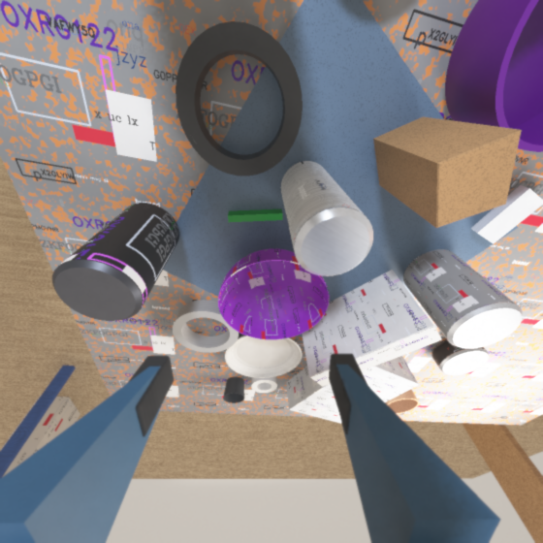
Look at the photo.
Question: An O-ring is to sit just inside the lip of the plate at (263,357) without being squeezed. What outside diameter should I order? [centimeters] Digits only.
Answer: 13.7

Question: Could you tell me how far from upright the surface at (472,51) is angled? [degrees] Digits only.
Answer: 3

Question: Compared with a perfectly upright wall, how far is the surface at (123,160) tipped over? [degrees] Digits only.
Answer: 90

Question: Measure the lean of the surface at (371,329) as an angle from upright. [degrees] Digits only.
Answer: 0

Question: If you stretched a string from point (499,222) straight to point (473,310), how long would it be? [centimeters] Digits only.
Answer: 13.1

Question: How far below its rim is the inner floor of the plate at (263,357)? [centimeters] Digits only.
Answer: 1.3

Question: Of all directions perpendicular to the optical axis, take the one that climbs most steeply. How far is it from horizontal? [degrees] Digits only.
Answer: 37

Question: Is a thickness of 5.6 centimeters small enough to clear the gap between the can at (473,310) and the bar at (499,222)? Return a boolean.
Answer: False

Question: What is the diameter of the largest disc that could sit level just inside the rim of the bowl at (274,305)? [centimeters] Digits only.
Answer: 13.1

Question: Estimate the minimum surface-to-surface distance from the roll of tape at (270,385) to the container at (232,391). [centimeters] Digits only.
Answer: 1.6

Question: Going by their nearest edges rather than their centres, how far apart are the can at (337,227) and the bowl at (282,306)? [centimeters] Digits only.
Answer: 3.4

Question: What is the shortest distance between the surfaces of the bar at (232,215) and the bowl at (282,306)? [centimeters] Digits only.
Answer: 3.3

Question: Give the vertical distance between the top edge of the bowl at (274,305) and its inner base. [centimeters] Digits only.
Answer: 6.0

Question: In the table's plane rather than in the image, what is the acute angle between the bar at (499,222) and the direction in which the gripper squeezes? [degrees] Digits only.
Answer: 60

